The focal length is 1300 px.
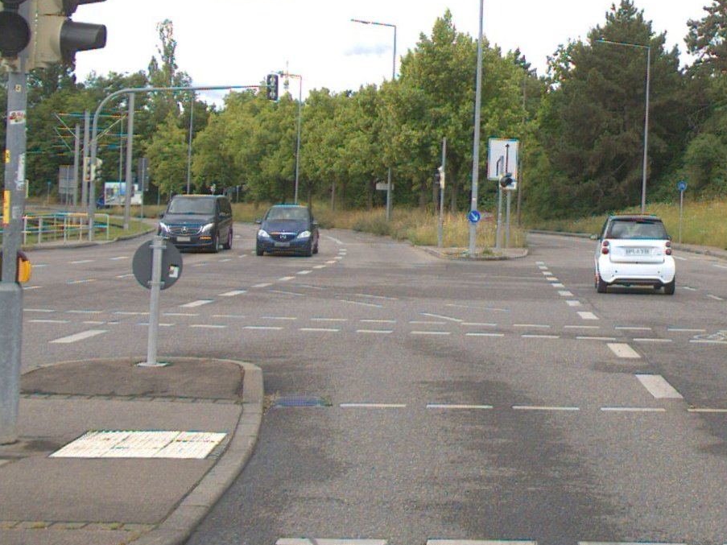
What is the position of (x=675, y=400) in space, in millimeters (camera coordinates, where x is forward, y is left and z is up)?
(10395, -2521, -1001)

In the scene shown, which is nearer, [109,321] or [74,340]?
[74,340]

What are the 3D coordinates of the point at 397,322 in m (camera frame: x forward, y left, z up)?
(18.03, -0.47, -0.65)

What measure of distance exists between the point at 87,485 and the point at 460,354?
21.9 feet

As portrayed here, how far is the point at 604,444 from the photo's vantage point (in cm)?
852

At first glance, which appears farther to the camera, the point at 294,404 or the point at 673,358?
the point at 673,358

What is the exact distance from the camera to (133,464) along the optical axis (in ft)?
25.6

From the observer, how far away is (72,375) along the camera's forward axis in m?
11.0

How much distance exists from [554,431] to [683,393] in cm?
224

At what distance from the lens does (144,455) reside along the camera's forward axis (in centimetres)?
803

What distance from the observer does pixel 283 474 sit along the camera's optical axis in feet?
25.0

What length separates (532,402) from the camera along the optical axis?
1035 centimetres

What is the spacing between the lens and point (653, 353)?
13933 millimetres

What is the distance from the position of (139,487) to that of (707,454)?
137 inches

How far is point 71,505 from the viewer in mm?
6808

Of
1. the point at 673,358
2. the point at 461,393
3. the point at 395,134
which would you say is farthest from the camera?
the point at 395,134

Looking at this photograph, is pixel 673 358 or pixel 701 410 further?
pixel 673 358

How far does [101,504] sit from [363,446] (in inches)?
85.0

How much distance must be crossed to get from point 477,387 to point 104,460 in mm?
4041

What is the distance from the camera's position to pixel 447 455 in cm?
815

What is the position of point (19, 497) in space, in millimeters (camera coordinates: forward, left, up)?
(6901, 1708, -1075)

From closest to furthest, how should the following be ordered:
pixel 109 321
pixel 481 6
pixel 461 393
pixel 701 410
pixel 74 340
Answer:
pixel 701 410, pixel 461 393, pixel 74 340, pixel 109 321, pixel 481 6

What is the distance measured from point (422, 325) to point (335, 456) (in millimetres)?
9228
